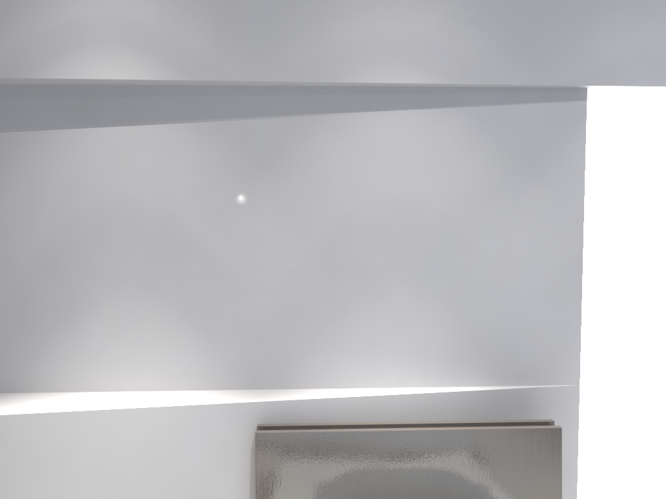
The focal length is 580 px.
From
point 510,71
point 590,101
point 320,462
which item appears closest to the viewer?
point 320,462

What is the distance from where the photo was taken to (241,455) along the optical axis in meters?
1.99

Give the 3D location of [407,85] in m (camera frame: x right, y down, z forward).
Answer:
(0.26, -0.58, 2.05)

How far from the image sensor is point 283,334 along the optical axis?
2109mm

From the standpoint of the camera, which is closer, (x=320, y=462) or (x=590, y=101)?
(x=320, y=462)

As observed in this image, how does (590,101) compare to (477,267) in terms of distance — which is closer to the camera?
(477,267)

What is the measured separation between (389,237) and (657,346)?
211 cm

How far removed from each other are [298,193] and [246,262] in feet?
1.02

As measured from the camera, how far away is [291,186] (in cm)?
208

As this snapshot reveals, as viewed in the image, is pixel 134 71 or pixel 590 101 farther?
pixel 590 101

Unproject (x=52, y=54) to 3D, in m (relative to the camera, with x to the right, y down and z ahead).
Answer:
(-0.94, -0.65, 1.93)

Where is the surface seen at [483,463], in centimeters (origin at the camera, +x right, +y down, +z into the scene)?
(51, 72, 193)

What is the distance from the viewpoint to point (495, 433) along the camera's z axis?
6.35ft

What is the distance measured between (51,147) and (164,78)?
48 cm

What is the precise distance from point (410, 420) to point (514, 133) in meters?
1.10

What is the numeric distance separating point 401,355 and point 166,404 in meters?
0.85

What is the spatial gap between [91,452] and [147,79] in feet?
4.14

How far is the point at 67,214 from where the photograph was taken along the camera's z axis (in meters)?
2.05

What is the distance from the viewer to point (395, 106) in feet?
6.80

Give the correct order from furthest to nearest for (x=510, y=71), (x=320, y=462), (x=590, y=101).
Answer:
(x=590, y=101)
(x=510, y=71)
(x=320, y=462)

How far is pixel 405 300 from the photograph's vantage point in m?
2.12

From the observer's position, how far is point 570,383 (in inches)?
85.1

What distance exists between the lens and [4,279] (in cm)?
206
